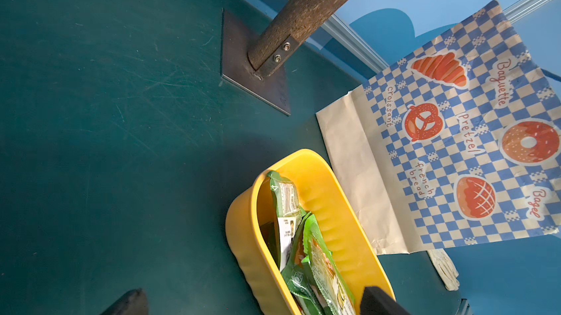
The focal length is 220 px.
Operator: In this wrist-cam shot, is the packet @ (x=334, y=294) on the left or the right side of the fingers?
Robot: Right, I think.
Operator: The yellow tray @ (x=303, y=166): left or right of the hand?
Robot: The answer is right.
Operator: How far in the gripper's pointing direction does the packet @ (x=334, y=294) lie beyond the fingertips? (in inches)
Robot: About 2.6 inches, forward only.
Operator: Q: in the gripper's frame, how should the end effector translate to align with the metal base plate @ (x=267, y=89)? (in inches)
Robot: 0.7 inches to the right and 0.9 inches up.
